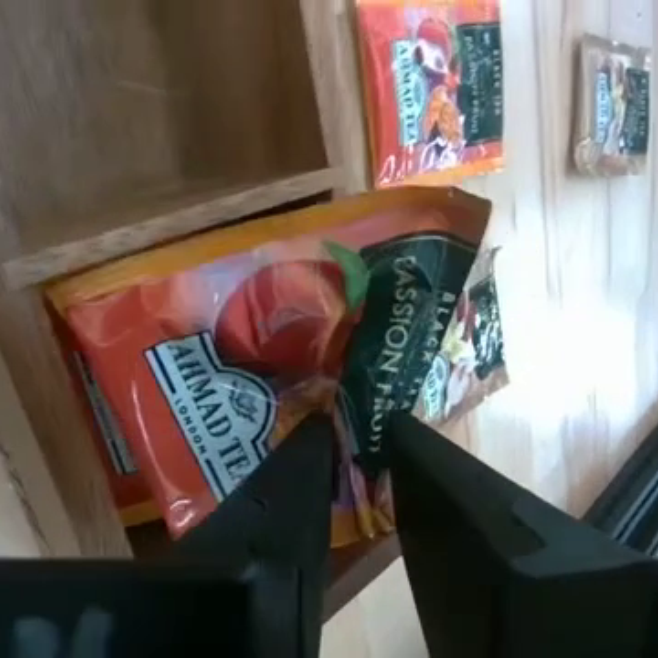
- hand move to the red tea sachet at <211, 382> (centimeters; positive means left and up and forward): 2.6, 1.3, -0.7
